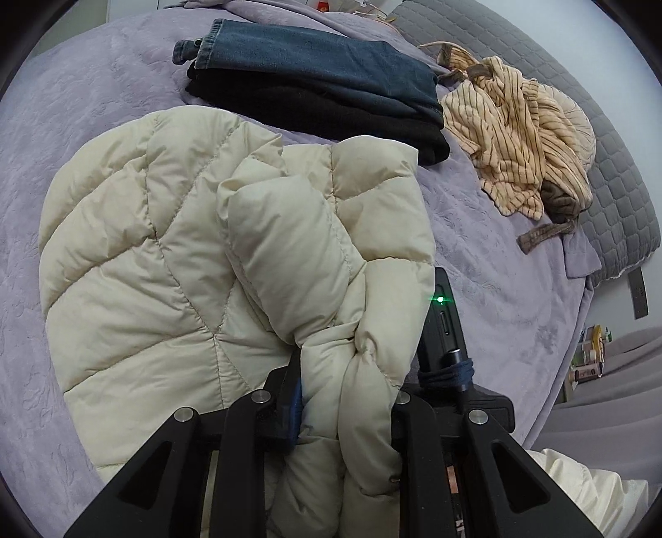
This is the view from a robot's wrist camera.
the surface at <511, 279> camera range = 14.9in
the crumpled striped tan garment seen at <517, 137> range from camera = 15.9in
the surface at <303, 140> observed depth = 11.9in
farther item, the folded black garment seen at <331, 116> vs the surface at <260, 71> = the folded black garment seen at <331, 116>
the surface at <449, 229> camera depth = 13.5in
camera depth of the surface at <419, 248> = 4.1in
deeper object, the surface at <524, 312> vs the surface at <296, 119> = the surface at <524, 312>
